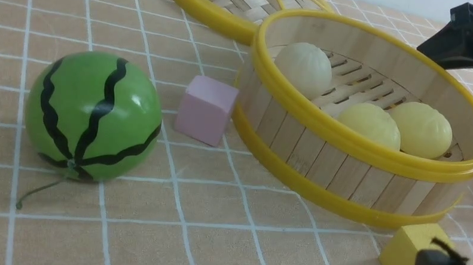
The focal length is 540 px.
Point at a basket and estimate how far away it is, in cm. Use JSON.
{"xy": [391, 190], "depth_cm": 38.8}
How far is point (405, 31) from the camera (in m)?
0.803
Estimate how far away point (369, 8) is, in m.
0.826
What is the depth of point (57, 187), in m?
0.318
